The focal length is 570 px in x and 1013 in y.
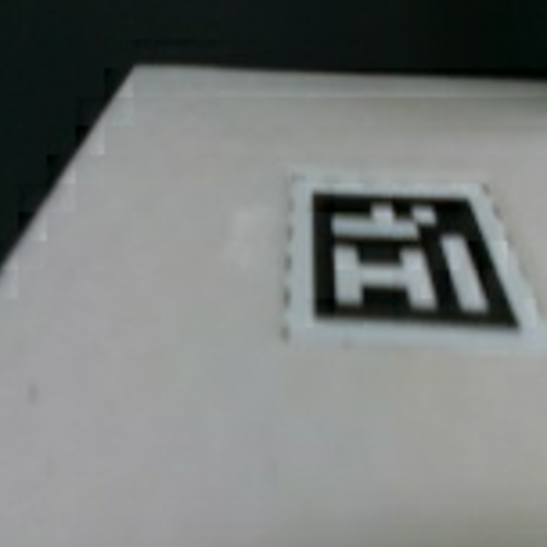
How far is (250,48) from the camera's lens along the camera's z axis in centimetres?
10.7

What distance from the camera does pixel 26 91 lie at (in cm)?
11.2

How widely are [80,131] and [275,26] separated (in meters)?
0.04

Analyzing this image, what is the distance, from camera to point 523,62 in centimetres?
10.4

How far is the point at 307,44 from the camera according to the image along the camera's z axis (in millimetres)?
107

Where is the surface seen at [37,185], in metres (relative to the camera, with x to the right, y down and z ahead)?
(-0.046, -0.010, 0.114)

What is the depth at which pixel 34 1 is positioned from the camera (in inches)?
4.31

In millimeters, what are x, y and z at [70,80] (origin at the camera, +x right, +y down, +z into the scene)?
(-39, -21, 111)

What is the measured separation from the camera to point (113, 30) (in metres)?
0.11

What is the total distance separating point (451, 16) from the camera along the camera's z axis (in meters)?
0.10

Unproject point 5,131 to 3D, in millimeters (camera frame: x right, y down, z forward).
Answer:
(-52, -16, 113)

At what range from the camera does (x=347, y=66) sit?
0.11 metres

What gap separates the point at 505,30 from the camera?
0.341ft
